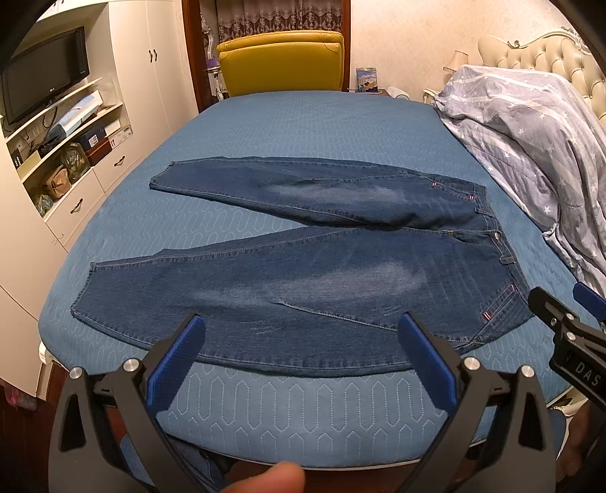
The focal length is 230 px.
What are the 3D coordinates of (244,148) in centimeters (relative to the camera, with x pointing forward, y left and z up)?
(70.0, 19.3, 33.6)

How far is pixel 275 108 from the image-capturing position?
1015mm

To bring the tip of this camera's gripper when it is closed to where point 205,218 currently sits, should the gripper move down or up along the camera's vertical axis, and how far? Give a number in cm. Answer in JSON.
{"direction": "up", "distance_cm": 10.6}

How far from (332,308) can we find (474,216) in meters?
0.36

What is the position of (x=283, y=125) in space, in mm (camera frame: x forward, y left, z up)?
(834, 80, 498)

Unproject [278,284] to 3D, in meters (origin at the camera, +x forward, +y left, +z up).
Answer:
(0.347, 0.037, -0.049)

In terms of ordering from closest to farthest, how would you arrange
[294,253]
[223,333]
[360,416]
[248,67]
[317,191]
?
[360,416], [223,333], [294,253], [317,191], [248,67]

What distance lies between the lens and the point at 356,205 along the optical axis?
434 mm

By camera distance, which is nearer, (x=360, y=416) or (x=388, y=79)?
(x=360, y=416)

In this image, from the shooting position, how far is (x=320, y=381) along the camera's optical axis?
0.26 meters

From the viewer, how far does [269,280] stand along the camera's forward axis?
0.35 metres

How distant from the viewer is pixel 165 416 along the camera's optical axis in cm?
21.7

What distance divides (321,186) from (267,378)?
0.39 meters

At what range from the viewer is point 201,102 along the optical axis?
6.678ft

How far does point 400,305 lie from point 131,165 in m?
2.00

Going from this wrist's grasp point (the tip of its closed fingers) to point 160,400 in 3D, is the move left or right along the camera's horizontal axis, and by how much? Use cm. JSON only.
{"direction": "left", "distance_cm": 5.1}

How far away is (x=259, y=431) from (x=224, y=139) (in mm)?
878

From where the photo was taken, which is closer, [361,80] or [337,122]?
[337,122]

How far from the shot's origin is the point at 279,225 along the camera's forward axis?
43.4cm

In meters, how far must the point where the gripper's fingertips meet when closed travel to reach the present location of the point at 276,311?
0.20

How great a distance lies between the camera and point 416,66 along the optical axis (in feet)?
4.67

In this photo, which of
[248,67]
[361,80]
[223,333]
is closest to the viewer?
[223,333]

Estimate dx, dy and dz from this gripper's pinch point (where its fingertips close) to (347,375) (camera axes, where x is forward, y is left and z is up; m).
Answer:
(0.130, -0.055, -0.118)

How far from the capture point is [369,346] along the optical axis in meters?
0.28

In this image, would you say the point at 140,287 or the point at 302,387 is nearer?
the point at 302,387

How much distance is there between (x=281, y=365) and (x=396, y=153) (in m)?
0.69

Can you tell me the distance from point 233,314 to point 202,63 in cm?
274.5
